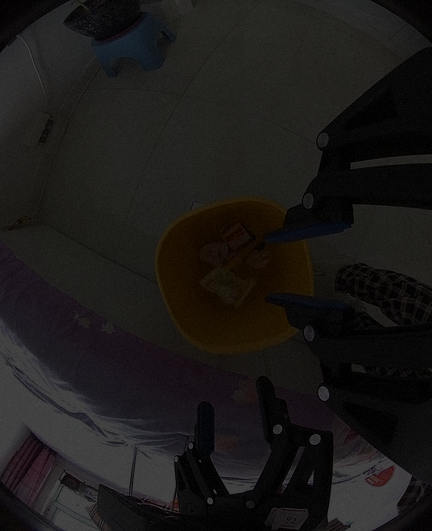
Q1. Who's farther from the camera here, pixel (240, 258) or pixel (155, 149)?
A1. pixel (155, 149)

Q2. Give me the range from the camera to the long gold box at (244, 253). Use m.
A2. about 0.449 metres

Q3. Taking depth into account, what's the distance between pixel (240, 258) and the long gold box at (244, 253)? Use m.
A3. about 0.015 metres

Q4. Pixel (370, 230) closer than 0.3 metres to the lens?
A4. no

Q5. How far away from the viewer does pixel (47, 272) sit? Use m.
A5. about 0.425 metres

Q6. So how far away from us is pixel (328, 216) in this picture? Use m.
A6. about 0.073 metres

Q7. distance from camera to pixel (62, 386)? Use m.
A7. about 0.219 metres

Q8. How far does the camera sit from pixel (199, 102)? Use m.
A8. about 0.517 metres

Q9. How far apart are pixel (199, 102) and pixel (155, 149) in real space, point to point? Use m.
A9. about 0.220 metres

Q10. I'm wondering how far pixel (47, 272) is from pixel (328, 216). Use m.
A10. about 0.634 metres

